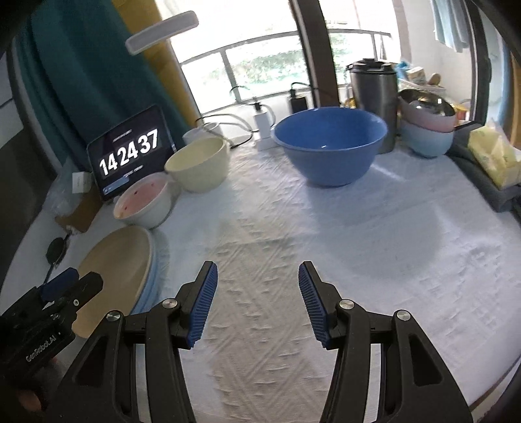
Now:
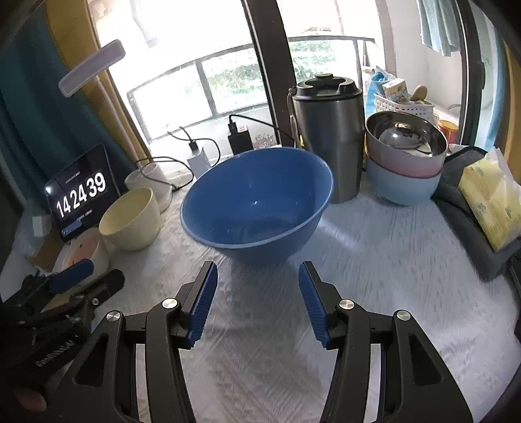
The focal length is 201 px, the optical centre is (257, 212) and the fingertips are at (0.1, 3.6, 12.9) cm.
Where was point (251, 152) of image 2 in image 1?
[316, 110]
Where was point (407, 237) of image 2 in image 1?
[434, 176]
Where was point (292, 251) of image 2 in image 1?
[354, 178]
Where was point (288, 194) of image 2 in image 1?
[346, 142]
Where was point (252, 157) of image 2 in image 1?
[318, 112]
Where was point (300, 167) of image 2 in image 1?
[356, 120]
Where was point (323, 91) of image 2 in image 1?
[370, 69]
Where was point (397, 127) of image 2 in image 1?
[419, 100]
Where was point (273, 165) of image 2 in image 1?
[335, 119]
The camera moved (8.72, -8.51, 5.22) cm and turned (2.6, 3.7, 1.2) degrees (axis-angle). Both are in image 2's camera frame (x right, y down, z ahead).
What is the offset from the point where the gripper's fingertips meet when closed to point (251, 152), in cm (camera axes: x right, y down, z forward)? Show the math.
Same point in image 1: (316, 110)
Lens distortion: too large to triangulate
Depth by eye ≈ 26.3 cm
Right of the camera ≈ -0.8 cm
Down from the camera ≈ -8.1 cm
Offset = (right, down, depth) - fingertips = (-0.8, -8.1, 26.3) - (0.1, 3.6, 12.9) = (-0.9, -11.7, 13.4) cm
If I closed now, would that point be between the fingertips? no
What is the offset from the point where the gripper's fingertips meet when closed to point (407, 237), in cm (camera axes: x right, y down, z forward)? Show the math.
Same point in image 1: (434, 176)
Lens distortion: too large to triangulate
Depth by eye ≈ 19.9 cm
Right of the camera ≈ 18.8 cm
Down from the camera ≈ 3.1 cm
Offset = (right, down, depth) - fingertips = (18.8, 3.1, 19.9) - (0.1, 3.6, 12.9) = (18.7, -0.5, 7.0) cm
If I closed now, would that point be between the fingertips? no
